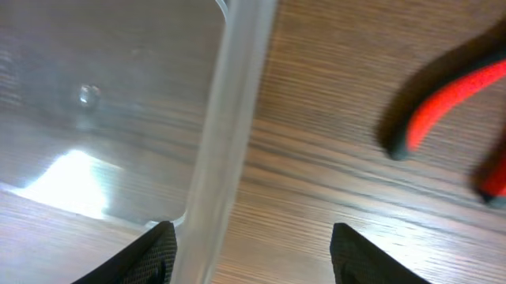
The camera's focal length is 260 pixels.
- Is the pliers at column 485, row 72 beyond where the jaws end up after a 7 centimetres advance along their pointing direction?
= no
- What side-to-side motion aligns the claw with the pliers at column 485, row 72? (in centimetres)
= right 10.6
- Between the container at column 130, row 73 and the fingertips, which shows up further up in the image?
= the container at column 130, row 73
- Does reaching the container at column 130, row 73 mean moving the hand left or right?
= left
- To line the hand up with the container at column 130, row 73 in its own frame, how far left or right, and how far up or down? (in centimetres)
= left 6.8; up 4.6
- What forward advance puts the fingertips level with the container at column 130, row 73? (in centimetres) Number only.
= 7.5
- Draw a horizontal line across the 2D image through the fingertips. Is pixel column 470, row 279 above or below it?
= below
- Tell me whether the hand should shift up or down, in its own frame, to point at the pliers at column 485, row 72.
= up
